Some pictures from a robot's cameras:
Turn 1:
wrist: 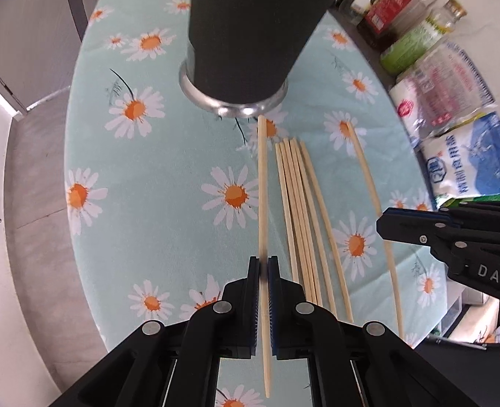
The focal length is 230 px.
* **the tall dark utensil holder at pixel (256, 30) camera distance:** 11.8 cm
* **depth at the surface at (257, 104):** 21.5 cm
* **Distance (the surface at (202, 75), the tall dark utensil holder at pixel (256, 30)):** 7.5 cm
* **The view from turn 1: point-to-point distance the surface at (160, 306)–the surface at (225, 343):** 12.4 cm
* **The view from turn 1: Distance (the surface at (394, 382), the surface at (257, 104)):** 23.3 cm
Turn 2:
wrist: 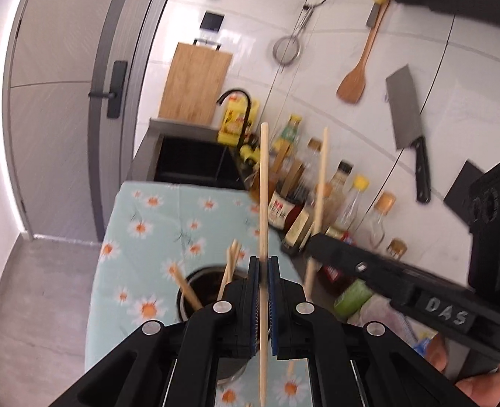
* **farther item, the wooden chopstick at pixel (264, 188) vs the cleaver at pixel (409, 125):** the cleaver
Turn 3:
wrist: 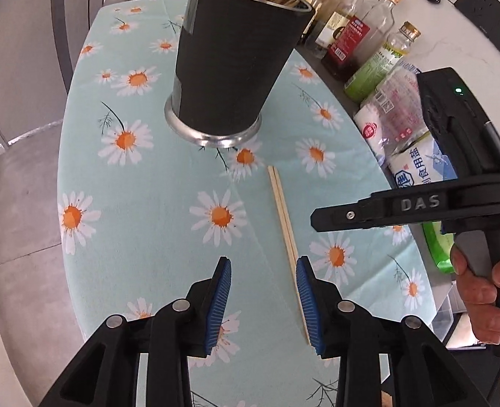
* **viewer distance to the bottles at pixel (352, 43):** 33.1 cm
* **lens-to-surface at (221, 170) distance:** 23.6 cm
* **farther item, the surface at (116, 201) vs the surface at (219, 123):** the surface at (219, 123)
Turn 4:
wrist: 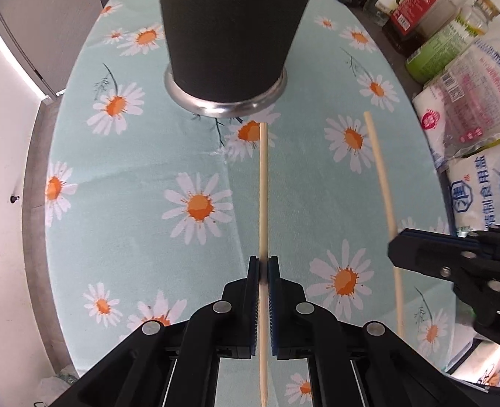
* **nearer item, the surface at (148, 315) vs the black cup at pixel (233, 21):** the black cup at pixel (233, 21)
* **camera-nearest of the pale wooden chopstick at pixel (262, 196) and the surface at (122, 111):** the pale wooden chopstick at pixel (262, 196)
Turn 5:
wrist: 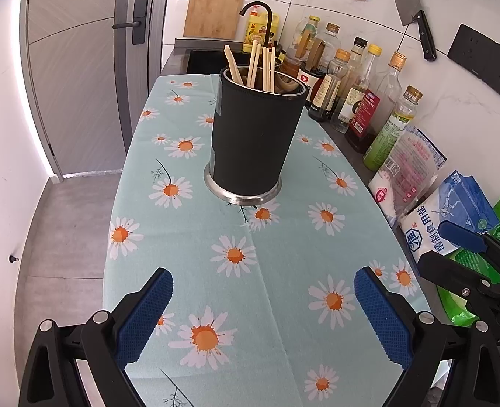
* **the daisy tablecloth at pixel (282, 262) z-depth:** 27.2 cm
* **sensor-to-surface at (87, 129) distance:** 113.1 cm
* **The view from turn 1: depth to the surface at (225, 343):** 6.8 cm
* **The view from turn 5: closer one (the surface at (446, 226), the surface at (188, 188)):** the surface at (446, 226)
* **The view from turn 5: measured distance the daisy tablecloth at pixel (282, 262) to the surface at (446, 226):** 19.5 cm
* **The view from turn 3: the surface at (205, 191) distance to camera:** 22.1 cm
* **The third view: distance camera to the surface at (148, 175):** 20.8 cm
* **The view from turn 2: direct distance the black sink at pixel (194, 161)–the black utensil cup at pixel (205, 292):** 88.2 cm
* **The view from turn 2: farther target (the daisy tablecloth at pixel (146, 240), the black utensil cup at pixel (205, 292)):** the daisy tablecloth
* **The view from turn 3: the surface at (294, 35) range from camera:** 14.5 cm
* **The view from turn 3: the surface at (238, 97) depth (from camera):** 19.4 cm
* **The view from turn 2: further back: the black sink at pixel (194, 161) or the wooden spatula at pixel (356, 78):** the black sink
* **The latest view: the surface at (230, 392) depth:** 16.4 cm
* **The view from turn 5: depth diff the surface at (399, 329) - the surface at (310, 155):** -37.3 cm
